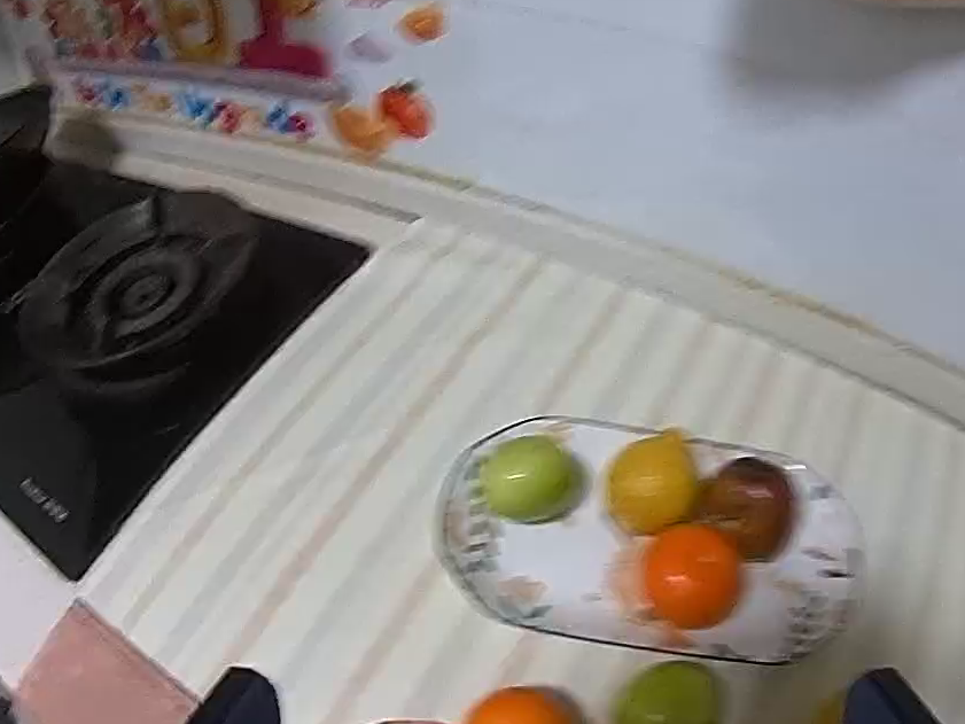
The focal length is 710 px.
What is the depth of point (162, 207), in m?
0.597
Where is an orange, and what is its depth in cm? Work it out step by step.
Location: (690, 567)
Edges: (691, 524), (691, 629)
Apparent size = 629 - 524 = 105 px
Physical size ≈ 6.2 cm
Distance = focal length * physical size / apparent size = 710 * 6.2 / 105 = 41.9 cm
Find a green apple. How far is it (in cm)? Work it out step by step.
Location: (530, 479)
Edges: (482, 488), (576, 470)
Apparent size = sqrt((576 - 482)^2 + (488 - 470)^2) = 96 px
Physical size ≈ 5.9 cm
Distance = focal length * physical size / apparent size = 710 * 5.9 / 96 = 43.6 cm
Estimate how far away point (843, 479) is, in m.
0.509
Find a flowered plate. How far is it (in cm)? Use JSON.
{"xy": [562, 577], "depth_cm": 44.6}
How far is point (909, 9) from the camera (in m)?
0.328
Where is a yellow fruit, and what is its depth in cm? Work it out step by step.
Location: (652, 483)
Edges: (635, 440), (664, 527)
Apparent size = sqrt((664 - 635)^2 + (527 - 440)^2) = 92 px
Physical size ≈ 5.6 cm
Distance = focal length * physical size / apparent size = 710 * 5.6 / 92 = 43.2 cm
